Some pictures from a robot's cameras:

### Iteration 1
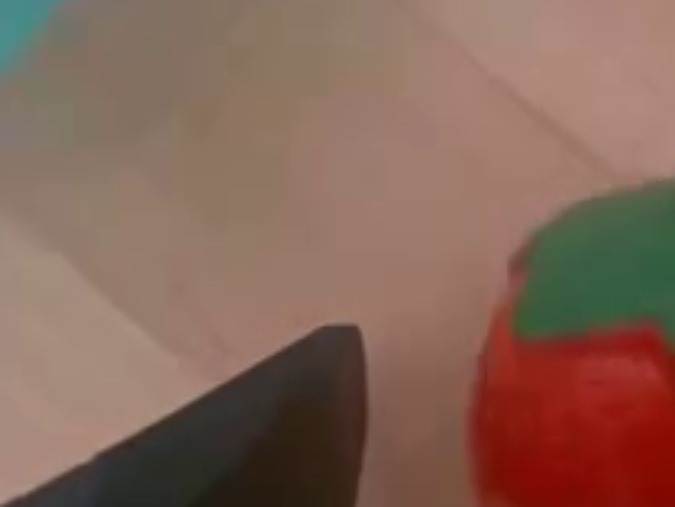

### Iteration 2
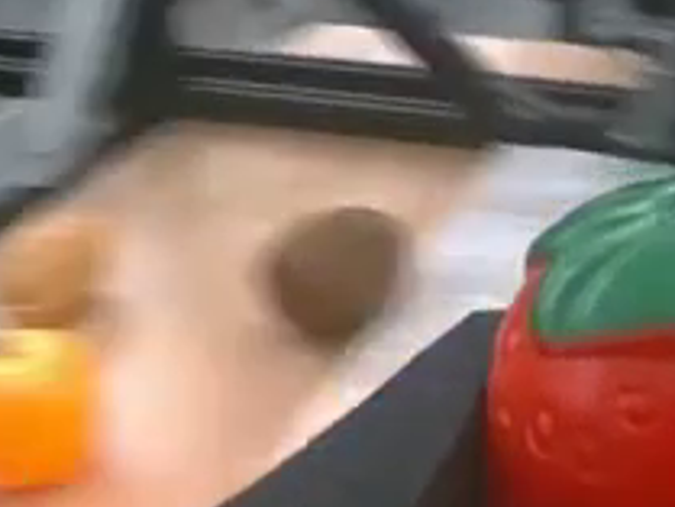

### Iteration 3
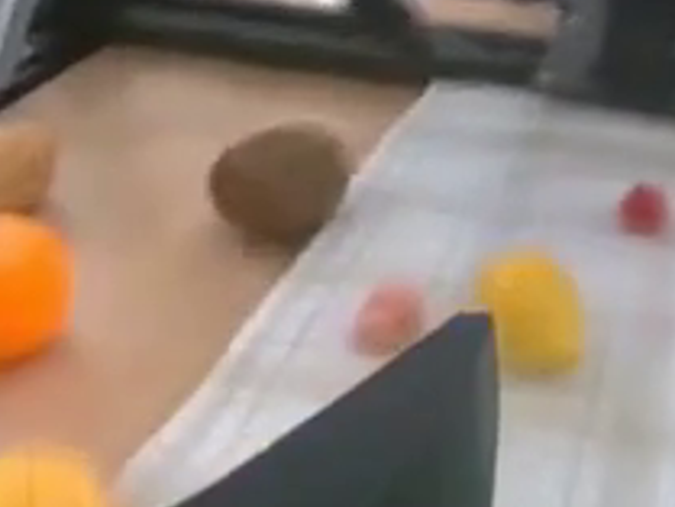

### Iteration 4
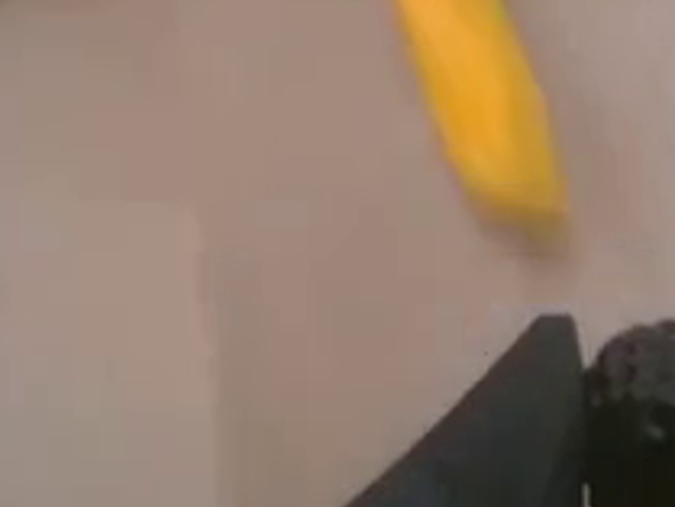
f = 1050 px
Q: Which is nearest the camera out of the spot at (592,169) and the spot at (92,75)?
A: the spot at (592,169)
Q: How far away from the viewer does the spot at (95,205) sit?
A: Depth: 181mm.
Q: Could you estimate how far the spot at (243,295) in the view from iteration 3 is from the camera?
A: 475mm or so.
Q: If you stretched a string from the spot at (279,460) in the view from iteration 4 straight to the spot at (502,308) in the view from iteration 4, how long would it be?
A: ~39mm
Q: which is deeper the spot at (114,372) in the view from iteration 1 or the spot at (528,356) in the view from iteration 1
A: The more distant is the spot at (114,372) in the view from iteration 1.
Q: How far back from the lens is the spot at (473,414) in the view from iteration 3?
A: It's about 97mm away.
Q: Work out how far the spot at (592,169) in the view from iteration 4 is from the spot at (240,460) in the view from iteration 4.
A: ~68mm
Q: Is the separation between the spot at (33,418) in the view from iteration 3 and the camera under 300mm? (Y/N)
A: N.
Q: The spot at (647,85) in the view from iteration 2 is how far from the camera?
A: Approximately 612mm.
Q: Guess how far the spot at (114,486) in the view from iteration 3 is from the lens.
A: About 380mm from the camera.
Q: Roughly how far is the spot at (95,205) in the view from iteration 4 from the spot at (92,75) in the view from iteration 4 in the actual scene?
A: It comes to 24mm.
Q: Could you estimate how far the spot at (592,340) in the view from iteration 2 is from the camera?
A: It's roughly 78mm from the lens.
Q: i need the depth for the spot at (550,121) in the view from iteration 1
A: 122mm.
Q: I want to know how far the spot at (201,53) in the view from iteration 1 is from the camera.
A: 132mm from the camera.
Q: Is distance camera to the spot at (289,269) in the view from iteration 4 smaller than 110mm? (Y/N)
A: N.
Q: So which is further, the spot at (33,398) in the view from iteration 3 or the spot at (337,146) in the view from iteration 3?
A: It's the spot at (337,146) in the view from iteration 3.
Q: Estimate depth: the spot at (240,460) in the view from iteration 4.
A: Its depth is about 160mm.
